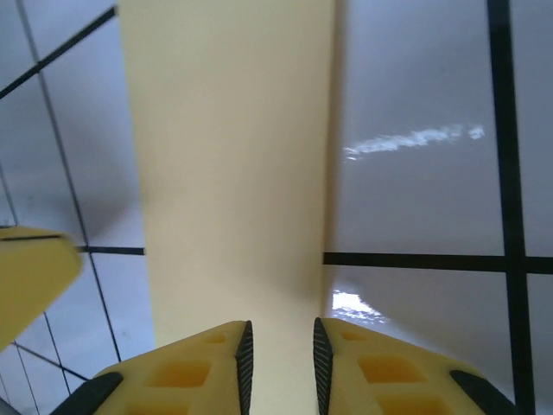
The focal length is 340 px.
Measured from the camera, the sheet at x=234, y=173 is 11.8 centimetres away.
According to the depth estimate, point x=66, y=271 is 12.1 centimetres from the camera.
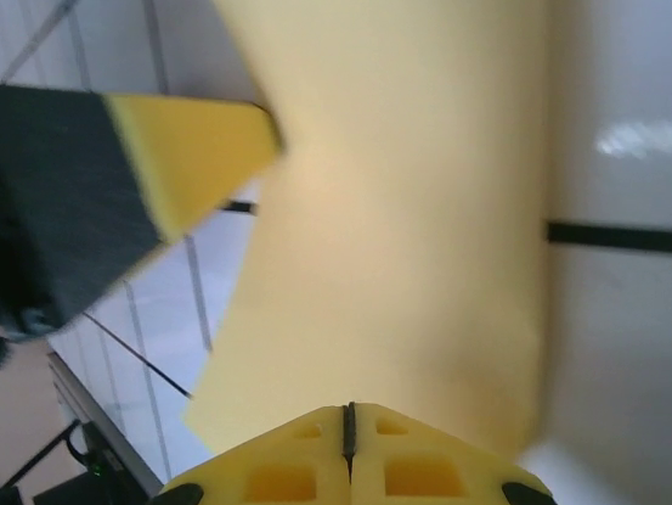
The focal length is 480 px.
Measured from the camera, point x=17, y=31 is 34.9 centimetres away.
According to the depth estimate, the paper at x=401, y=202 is 10.4 centimetres from the camera.
